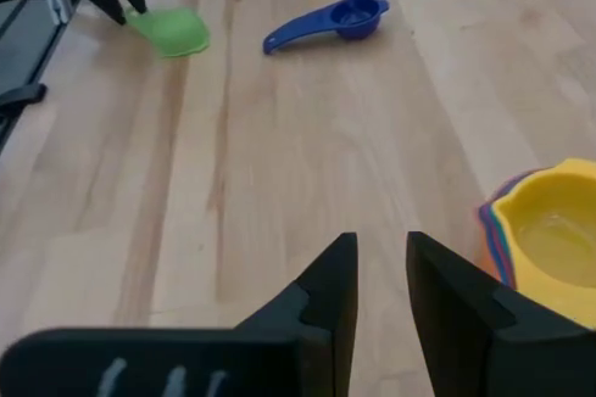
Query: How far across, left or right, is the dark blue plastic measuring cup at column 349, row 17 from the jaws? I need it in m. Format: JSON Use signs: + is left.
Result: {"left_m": 0.004}
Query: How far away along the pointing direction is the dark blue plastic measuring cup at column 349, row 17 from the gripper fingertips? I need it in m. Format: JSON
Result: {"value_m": 0.328}
